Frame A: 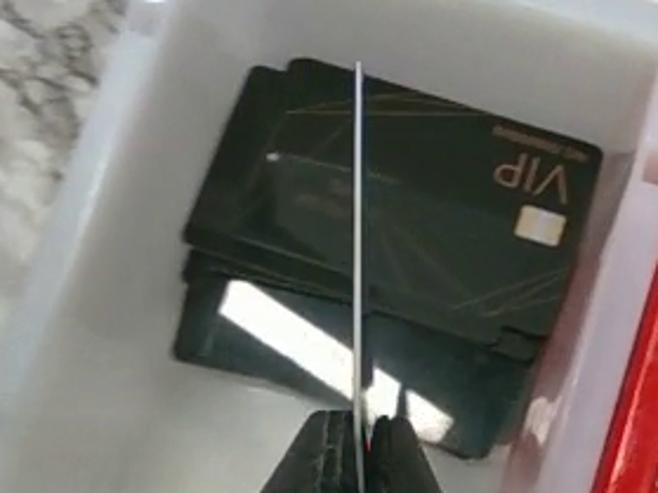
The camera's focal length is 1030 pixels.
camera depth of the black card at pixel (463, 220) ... 26.2 cm.
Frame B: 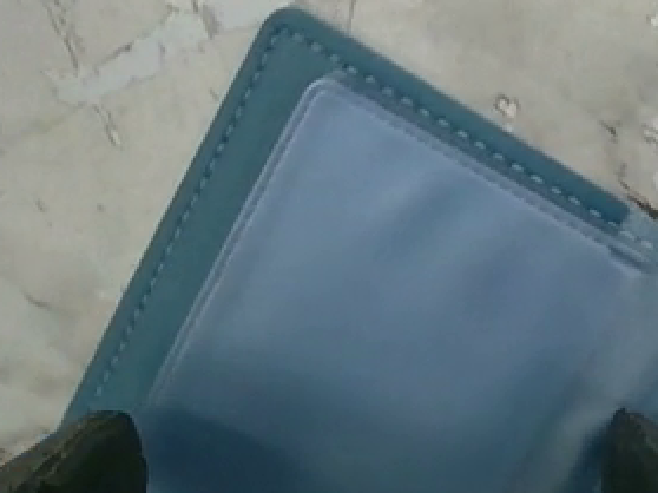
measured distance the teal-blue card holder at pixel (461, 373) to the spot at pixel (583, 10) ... 5.5 cm.
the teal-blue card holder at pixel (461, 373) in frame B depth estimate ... 15.2 cm.
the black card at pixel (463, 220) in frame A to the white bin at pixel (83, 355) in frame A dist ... 10.0 cm.
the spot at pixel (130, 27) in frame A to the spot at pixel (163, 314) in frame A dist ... 7.8 cm.
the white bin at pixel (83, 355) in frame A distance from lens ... 22.3 cm.
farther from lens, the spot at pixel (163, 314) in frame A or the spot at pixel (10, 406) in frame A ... The spot at pixel (163, 314) in frame A.
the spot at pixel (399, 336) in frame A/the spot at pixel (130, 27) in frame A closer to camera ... The spot at pixel (130, 27) in frame A.
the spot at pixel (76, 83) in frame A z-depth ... 30.4 cm.
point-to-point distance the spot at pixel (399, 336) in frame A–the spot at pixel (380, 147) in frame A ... 5.0 cm.
